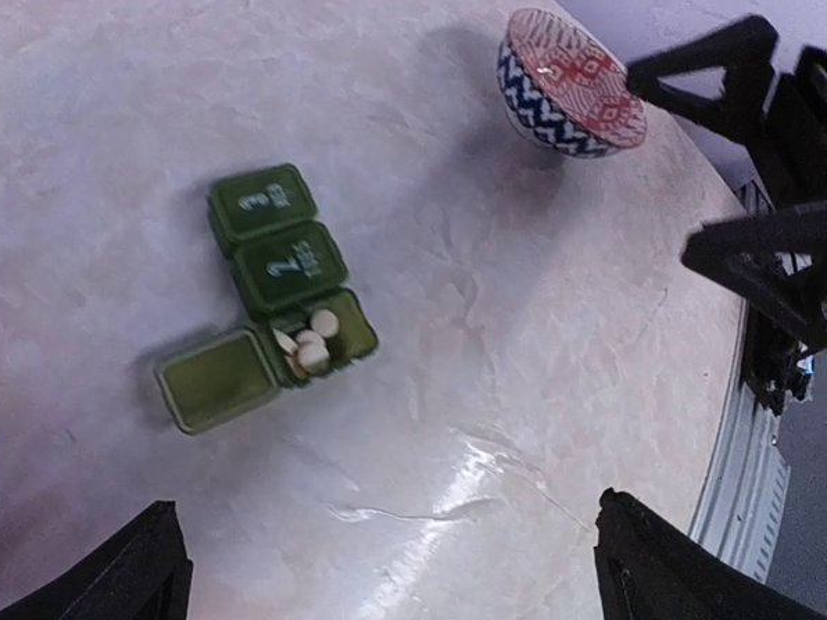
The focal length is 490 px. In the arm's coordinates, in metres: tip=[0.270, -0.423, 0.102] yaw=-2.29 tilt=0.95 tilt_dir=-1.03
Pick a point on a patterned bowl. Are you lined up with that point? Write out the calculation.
Patterned bowl: at (564, 86)
Where the gripper would land if lowered vertically: (294, 514)
Offset right in the picture ~ 0.176 m
Offset up in the picture ~ 0.276 m
Picture right, in the arm's axes = (cos(yaw), sin(yaw)) = (cos(-2.29), sin(-2.29)) = (-0.659, -0.752)
Picture up, in the arm's axes = (-sin(yaw), cos(yaw)) = (0.752, -0.659)
Move = offset right * picture right + offset up * picture up = 0.176 * (-0.659, -0.752) + 0.276 * (0.752, -0.659) = (0.092, -0.314) m
Target = tip + move = (0.270, -0.423) + (0.092, -0.314) = (0.362, -0.737) m
Length of the move = sqrt(0.092**2 + (-0.314)**2) = 0.327 m
Lined up (within 0.02 m)? 0.327 >= 0.02, so no
